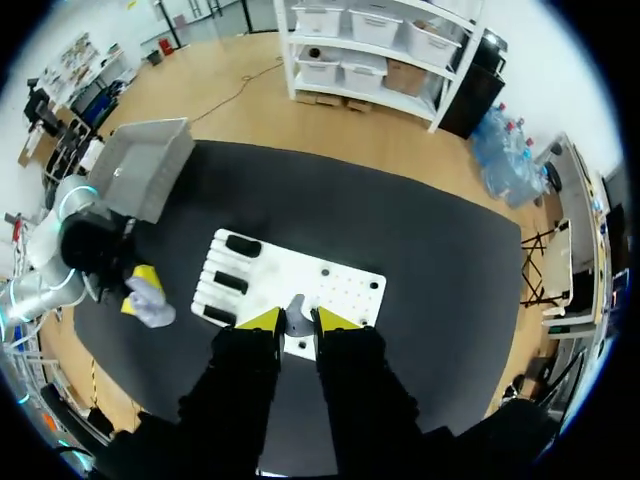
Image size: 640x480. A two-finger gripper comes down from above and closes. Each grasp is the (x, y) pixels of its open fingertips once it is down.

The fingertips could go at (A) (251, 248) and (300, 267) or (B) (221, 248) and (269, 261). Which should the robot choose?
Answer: B

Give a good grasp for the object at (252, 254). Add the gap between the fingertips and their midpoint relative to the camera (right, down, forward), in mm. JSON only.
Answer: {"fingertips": [[242, 262], [251, 234]], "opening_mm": 47, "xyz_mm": [-97, 25, 333]}

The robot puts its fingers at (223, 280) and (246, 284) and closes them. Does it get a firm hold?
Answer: No

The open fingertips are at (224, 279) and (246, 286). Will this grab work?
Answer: No

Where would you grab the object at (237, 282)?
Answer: [[231, 294], [239, 271]]

